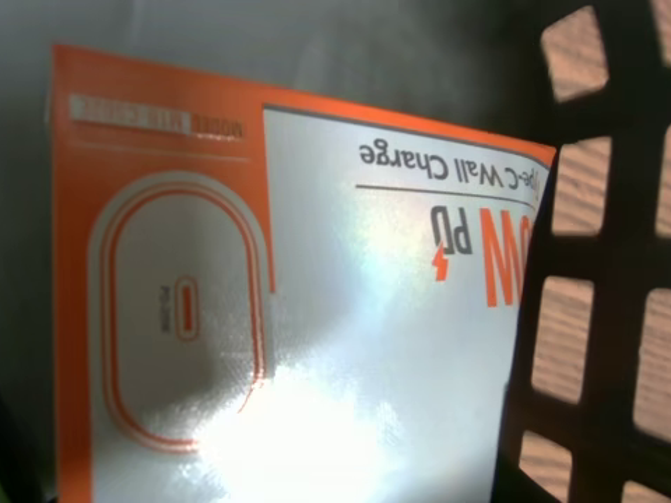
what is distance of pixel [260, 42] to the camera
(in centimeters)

about 13.2 cm

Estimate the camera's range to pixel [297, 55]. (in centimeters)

about 13.6 cm

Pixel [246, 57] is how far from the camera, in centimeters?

about 13.1 cm

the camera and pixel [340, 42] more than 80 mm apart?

yes

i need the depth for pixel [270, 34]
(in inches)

about 5.2 in

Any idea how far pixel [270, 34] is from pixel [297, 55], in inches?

about 0.4 in

